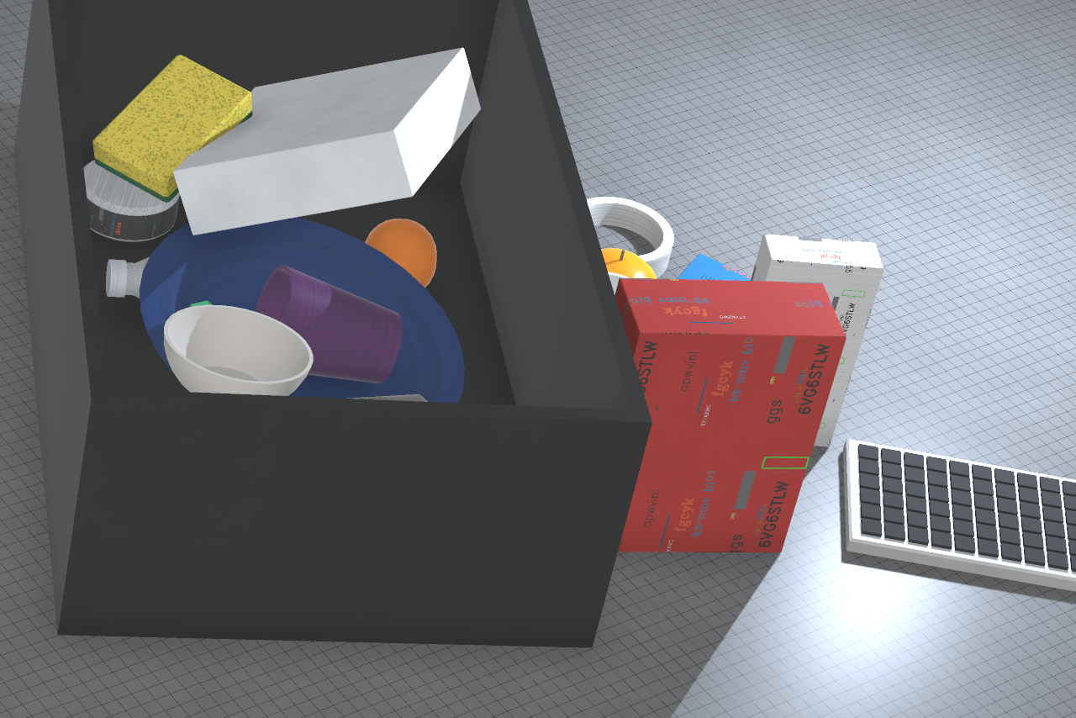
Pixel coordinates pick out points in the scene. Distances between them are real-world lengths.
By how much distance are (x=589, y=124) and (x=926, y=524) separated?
0.585 meters

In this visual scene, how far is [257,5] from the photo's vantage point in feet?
9.699

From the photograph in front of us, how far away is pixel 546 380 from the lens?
2780 millimetres

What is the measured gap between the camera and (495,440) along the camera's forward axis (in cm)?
251.9

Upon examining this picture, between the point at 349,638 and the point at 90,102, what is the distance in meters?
0.611

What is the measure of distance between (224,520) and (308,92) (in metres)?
0.482

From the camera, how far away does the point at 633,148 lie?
3.207 metres

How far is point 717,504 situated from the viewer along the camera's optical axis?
274.7 cm

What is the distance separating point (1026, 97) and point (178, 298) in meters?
1.019

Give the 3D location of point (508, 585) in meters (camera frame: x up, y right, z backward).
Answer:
(-0.166, -0.022, -2.610)

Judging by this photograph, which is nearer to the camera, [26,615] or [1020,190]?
[26,615]

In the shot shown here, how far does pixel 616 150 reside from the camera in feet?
10.496

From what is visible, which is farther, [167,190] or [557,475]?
[167,190]

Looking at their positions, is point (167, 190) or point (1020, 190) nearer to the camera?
point (167, 190)

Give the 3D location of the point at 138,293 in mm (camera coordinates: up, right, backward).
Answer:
(53, -320, -2848)

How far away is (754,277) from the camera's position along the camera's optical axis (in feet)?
9.276

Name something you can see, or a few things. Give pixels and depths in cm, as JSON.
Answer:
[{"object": "box", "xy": [725, 408], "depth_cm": 268.4}, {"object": "bowl", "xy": [234, 351], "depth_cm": 265.1}]

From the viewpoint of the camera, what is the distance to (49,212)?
8.991 feet
